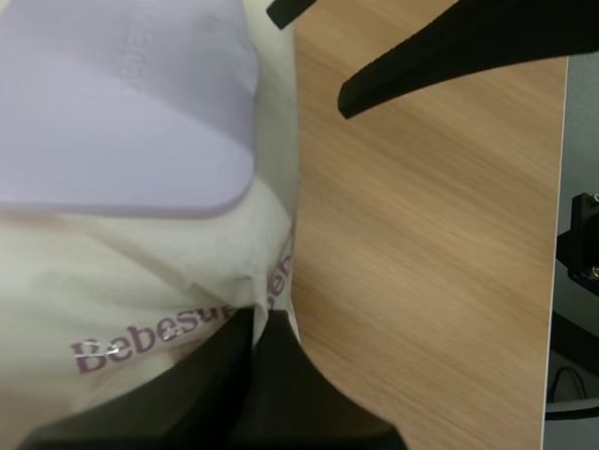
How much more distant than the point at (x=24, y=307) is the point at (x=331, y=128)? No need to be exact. 149 millimeters.
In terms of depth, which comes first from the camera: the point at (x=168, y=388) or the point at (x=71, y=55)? The point at (x=168, y=388).
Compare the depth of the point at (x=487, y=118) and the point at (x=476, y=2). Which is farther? The point at (x=487, y=118).
